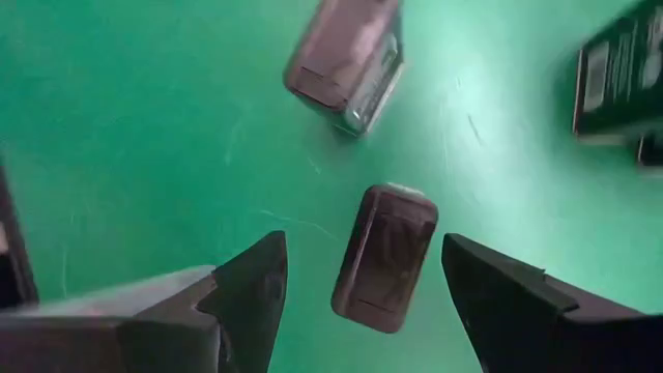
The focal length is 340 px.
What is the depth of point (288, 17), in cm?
22.9
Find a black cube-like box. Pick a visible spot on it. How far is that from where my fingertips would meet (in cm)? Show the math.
Where the fingertips would meet: pixel (368, 246), depth ≈ 10.9 cm
Black cube-like box: pixel (385, 254), depth ≈ 13.3 cm
Forward = object depth - fingertip depth = 13.3 - 10.9 = 2.4 cm
Right of the fingertips ≈ 0.9 cm
Down from the fingertips ≈ 0.7 cm
Total distance = √(forward² + right² + down²) = √(2.4² + 0.9² + 0.7²) = 2.7 cm
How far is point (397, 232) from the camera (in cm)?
13.2
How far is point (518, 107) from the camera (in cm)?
20.0
